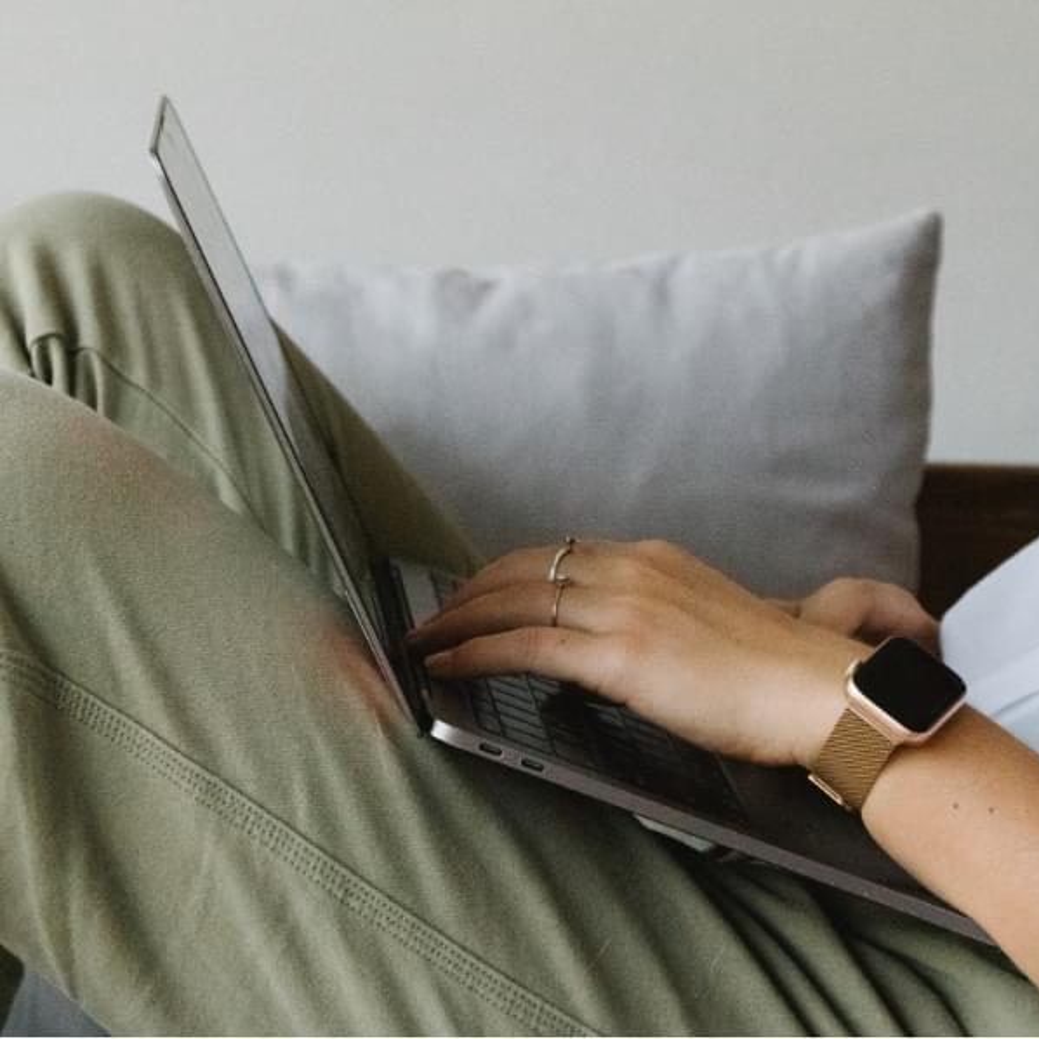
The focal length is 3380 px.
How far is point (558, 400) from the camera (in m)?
1.537
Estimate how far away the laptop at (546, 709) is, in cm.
118.8
